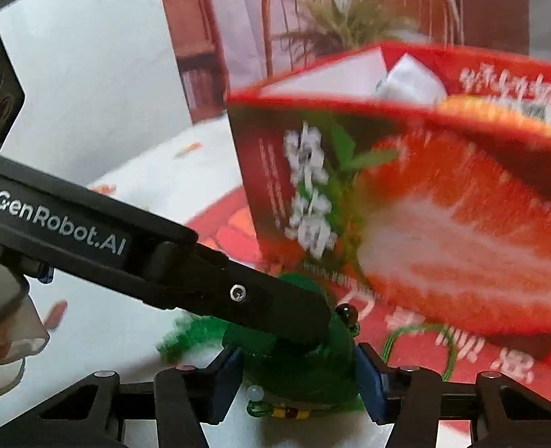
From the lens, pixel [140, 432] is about 0.180 meters away.
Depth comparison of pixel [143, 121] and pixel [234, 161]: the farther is pixel [143, 121].
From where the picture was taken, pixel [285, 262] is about 0.281 meters away.
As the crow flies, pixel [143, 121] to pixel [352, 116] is 1.180 meters.
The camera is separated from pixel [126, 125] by 1.194 meters.
